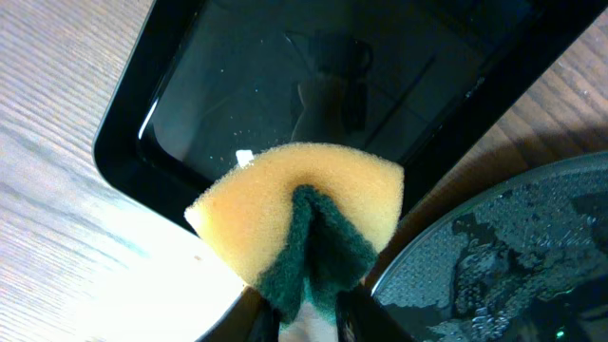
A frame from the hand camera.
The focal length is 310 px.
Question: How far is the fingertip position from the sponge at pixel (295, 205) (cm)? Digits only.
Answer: 3.4

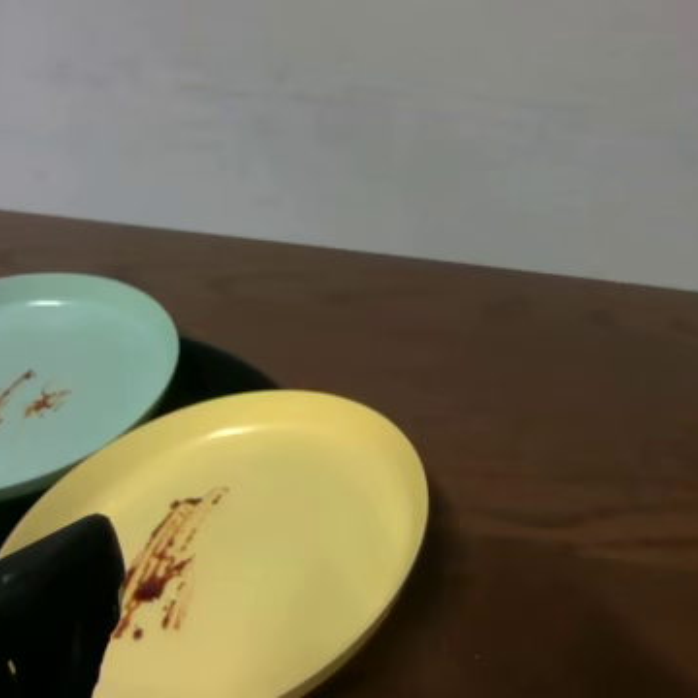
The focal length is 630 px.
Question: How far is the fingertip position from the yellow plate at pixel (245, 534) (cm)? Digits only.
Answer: 20.9

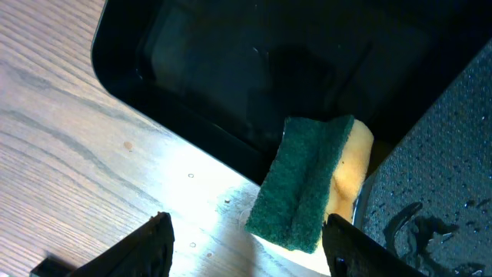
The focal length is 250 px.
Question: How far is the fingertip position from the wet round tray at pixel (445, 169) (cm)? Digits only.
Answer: 17.0

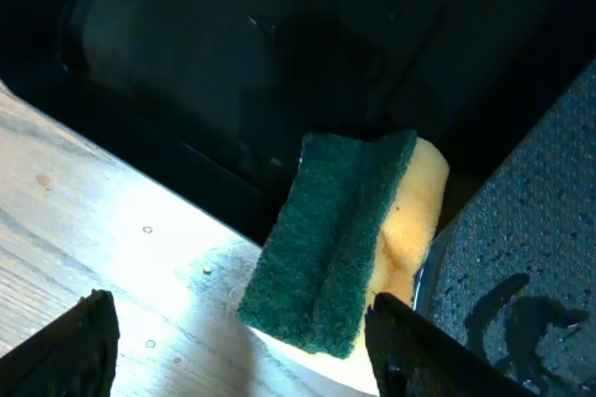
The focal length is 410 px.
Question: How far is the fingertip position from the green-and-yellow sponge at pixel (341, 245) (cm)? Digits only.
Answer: 6.0

